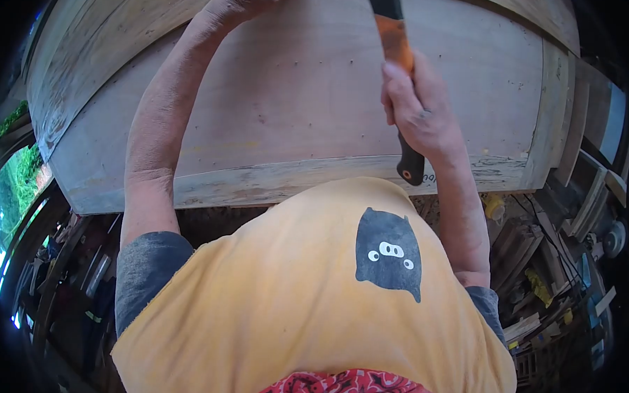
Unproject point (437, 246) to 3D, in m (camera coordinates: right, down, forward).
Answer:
(0.141, 0.057, 0.214)

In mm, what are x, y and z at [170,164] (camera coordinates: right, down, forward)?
(-195, -44, 242)

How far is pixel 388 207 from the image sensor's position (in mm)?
272

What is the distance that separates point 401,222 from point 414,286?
0.09 meters

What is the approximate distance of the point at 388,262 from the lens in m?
0.19

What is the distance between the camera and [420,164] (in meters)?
0.26

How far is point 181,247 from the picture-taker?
0.19m

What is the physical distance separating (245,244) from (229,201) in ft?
0.91

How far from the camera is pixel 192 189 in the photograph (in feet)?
1.45

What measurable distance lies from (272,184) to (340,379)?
0.37 meters

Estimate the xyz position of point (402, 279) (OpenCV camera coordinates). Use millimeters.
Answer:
(80, 75, 175)

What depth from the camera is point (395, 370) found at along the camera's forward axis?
11.1 centimetres

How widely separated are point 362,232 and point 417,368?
0.15m

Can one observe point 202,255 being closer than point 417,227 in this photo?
Yes

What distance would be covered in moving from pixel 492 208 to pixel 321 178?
4.372ft

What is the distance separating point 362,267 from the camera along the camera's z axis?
18.5 centimetres

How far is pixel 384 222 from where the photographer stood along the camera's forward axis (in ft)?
0.78

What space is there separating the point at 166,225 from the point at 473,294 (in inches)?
15.13

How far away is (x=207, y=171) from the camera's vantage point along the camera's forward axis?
16.16 inches
